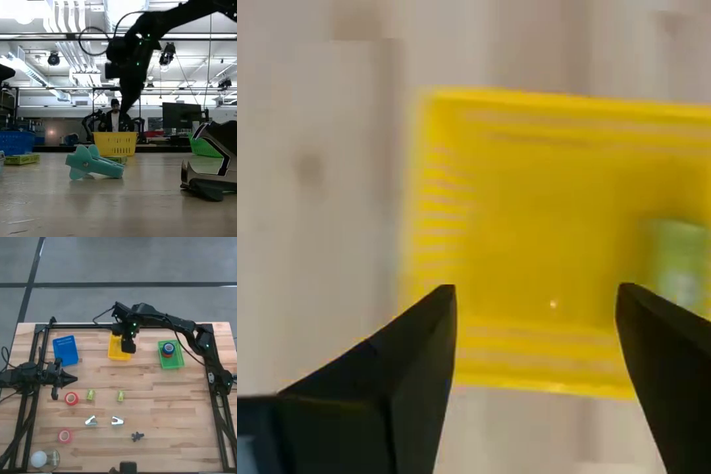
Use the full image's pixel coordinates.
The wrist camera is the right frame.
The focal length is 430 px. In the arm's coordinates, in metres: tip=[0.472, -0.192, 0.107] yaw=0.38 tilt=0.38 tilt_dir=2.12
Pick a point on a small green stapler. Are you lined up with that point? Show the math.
Small green stapler: pixel (679, 265)
Where the gripper would land: (541, 275)
Gap right in the image ≈ 0.063 m
Gap up in the image ≈ 0.006 m
Image right, in the arm's axes = (cos(yaw), sin(yaw)) = (cos(0.38), sin(0.38)) = (0.929, 0.371)
Image up, in the arm's axes = (-sin(yaw), cos(yaw)) = (-0.371, 0.929)
Move = gap right * image right + gap up * image up = 0.063 * (0.929, 0.371) + 0.006 * (-0.371, 0.929) = (0.056, 0.029) m
Goal = tip + move = (0.472, -0.192) + (0.056, 0.029) = (0.528, -0.163) m
Distance to move = sqrt(0.056^2 + 0.029^2) = 0.063 m
Lined up (within 0.02 m)? 0.063 >= 0.02, so no
